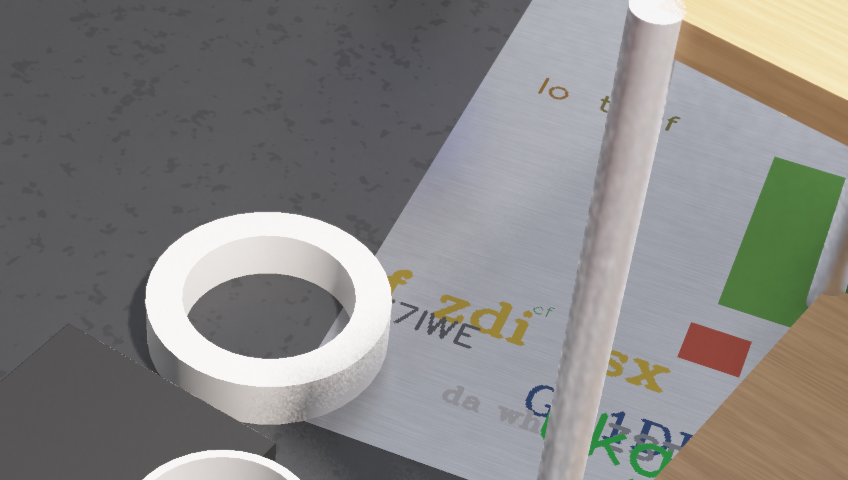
measured depth of the surface at (x=265, y=464): 584 mm
measured depth of the surface at (x=275, y=475): 584 mm
measured depth of the surface at (x=288, y=211): 844 mm
measured depth of the surface at (x=285, y=450): 737 mm
measured depth of the surface at (x=341, y=412): 754 mm
